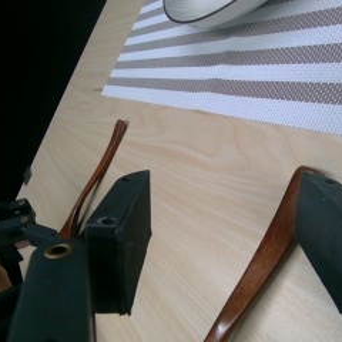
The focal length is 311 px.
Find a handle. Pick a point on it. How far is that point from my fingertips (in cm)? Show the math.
Where the fingertips would meet: at (217, 189), depth ≈ 11.2 cm
Handle: at (270, 250), depth ≈ 14.1 cm
Ahead = object depth − fingertip depth = 14.1 − 11.2 = 2.9 cm
Right of the fingertips ≈ 2.6 cm
Down from the fingertips ≈ 3.0 cm
Distance = √(ahead² + right² + down²) = √(2.9² + 2.6² + 3.0²) = 4.9 cm
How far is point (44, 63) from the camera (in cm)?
58.2
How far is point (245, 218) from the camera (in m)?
0.166
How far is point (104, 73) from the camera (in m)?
0.428
